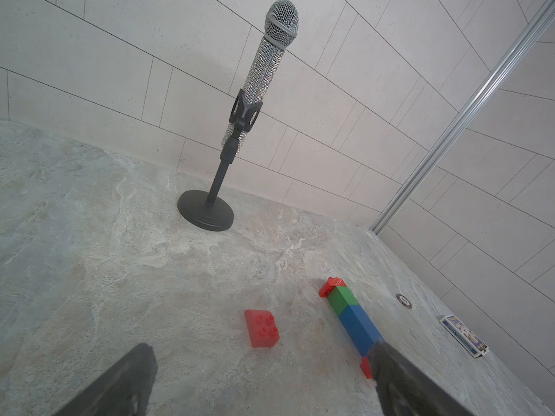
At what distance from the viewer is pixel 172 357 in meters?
0.225

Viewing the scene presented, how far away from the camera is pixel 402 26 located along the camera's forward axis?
1.867ft

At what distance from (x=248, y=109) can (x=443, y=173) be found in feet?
2.369

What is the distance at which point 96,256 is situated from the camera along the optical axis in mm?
274

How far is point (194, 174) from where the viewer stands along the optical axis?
1.911ft

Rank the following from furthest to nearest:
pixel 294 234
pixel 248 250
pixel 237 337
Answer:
pixel 294 234, pixel 248 250, pixel 237 337

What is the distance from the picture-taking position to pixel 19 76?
39.1 cm

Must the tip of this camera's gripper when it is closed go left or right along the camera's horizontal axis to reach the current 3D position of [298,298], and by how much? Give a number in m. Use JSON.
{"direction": "right", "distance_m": 0.038}

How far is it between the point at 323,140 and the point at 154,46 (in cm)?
43.6

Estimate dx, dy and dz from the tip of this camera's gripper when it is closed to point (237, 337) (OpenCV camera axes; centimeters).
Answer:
(-4.5, 9.4, 18.4)

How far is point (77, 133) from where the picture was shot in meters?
0.455

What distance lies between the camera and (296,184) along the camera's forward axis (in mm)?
705

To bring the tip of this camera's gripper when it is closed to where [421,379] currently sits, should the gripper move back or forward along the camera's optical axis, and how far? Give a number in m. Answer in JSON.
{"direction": "back", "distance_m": 0.018}

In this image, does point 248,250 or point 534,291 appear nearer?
point 248,250

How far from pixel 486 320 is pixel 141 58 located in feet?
3.333

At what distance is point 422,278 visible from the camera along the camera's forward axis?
31.33 inches

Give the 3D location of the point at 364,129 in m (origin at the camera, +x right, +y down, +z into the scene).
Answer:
(0.246, -0.208, 0.689)

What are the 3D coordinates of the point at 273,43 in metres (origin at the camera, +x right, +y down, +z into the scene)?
(-0.007, -0.221, 0.345)

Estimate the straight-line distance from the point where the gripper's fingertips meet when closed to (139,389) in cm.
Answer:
4.5

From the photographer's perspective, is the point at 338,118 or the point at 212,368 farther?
the point at 338,118

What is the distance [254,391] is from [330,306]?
0.703 feet

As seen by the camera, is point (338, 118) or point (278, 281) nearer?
point (278, 281)

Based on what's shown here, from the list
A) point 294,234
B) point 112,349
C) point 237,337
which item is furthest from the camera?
point 294,234

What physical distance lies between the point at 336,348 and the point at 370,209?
2.055 feet

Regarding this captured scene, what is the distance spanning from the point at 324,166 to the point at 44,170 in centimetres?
62.2

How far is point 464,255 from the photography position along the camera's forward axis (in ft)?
2.351

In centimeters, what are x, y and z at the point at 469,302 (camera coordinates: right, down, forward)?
(54.9, 25.6, 68.8)
